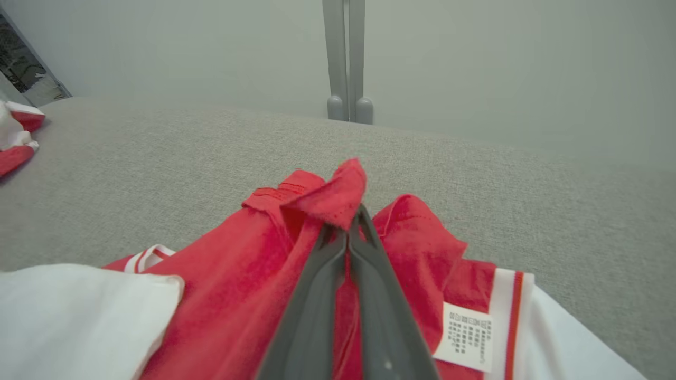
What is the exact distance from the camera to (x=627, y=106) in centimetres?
43.5

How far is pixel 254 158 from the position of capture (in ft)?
0.814

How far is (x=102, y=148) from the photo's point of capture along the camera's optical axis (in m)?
0.274

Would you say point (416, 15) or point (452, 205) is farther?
point (416, 15)

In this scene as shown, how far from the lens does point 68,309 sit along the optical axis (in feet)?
0.381

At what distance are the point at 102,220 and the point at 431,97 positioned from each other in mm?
546

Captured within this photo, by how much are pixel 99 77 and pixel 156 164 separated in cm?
79.1

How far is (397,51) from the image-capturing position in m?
0.490

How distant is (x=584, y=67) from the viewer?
418 mm

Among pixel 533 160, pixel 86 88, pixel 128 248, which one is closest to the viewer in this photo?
pixel 128 248

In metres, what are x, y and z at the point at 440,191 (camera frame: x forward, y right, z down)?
(0.212, 0.083, 0.002)

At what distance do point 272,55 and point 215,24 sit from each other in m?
0.135

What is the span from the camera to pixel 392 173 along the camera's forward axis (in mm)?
230

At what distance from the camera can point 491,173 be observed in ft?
0.749

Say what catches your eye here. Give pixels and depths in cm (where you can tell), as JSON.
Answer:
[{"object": "white care label", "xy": [468, 328]}, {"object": "garment", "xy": [237, 275], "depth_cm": 14.0}]

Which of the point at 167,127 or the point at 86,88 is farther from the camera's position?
the point at 86,88

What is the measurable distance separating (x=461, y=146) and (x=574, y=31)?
1.102ft

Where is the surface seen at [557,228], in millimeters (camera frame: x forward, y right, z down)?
(184, 157, 29)
